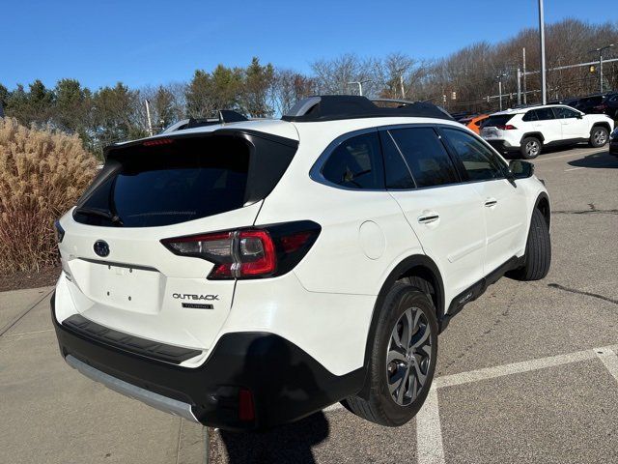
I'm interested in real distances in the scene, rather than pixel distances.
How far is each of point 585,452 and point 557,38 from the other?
68.7 m

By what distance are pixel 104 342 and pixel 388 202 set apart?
165 centimetres

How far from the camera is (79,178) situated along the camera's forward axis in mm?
7047

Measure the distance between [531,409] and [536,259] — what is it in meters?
2.27

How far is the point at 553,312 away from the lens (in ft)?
14.3

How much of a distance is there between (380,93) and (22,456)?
38.7 m

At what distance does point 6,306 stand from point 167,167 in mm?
3891

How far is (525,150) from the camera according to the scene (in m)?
16.0

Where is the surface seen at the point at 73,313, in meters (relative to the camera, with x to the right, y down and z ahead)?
(-1.36, 0.47, 2.90)

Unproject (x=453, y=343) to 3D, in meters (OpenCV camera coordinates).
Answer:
(1.13, 0.88, 3.95)

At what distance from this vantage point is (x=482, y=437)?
2.76m

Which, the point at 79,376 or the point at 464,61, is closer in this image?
the point at 79,376

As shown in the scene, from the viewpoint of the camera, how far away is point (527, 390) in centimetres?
319

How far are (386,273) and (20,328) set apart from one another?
3.85 metres

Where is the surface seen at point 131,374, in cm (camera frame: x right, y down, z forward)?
(-84, 68, 239)

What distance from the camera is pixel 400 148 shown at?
322 cm

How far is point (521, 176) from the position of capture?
4.54 m

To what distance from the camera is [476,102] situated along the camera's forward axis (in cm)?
7031

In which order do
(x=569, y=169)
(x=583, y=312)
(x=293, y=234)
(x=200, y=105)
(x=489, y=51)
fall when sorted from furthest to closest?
(x=489, y=51), (x=200, y=105), (x=569, y=169), (x=583, y=312), (x=293, y=234)

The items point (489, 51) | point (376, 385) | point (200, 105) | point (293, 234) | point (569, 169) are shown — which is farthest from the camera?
point (489, 51)

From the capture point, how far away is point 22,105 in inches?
1601

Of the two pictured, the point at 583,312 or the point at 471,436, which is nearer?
the point at 471,436

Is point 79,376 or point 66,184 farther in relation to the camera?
point 66,184
